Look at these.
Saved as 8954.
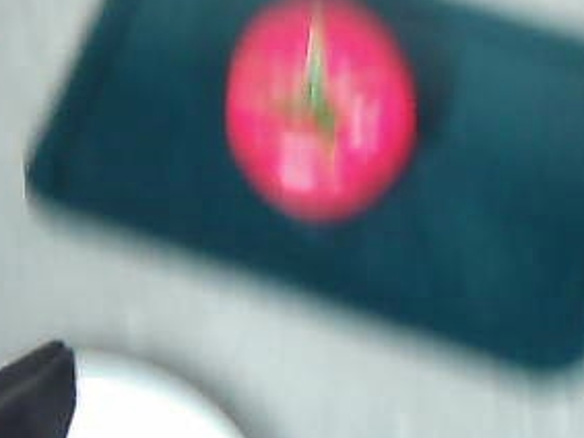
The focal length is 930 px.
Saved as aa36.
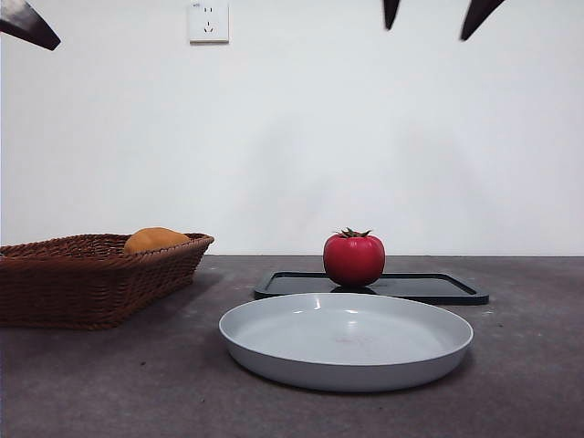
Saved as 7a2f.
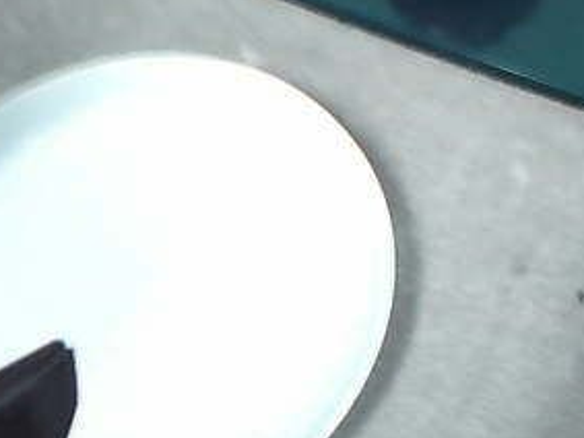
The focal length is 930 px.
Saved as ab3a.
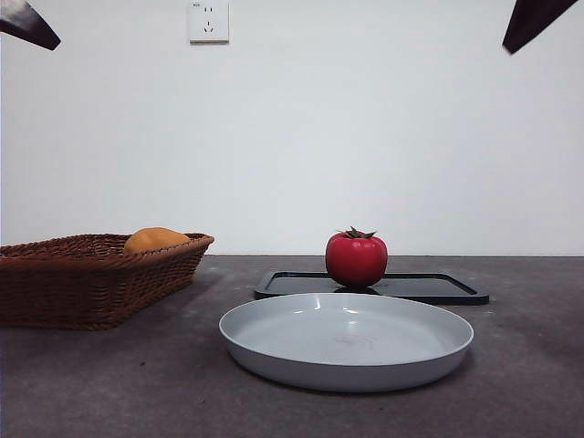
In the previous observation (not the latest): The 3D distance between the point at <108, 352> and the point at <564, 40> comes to 21.7 cm.
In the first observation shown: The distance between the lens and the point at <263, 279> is 41.5 cm.
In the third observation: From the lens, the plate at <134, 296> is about 35.0 cm away.
